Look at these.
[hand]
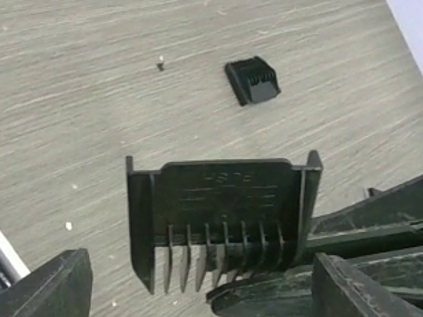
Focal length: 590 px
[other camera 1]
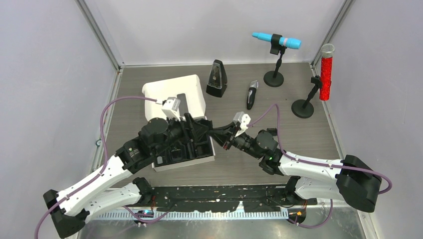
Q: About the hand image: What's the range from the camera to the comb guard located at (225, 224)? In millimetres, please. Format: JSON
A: {"result_mm": 156}
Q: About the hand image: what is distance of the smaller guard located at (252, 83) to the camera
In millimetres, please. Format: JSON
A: {"result_mm": 550}
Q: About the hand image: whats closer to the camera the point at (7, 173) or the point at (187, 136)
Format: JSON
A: {"result": "point at (7, 173)"}
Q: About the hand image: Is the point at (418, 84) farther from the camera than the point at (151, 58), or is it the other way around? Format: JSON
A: {"result": "point at (418, 84)"}
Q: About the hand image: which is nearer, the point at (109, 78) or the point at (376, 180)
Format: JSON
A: {"result": "point at (109, 78)"}
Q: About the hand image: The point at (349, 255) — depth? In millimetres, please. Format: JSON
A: {"result_mm": 180}
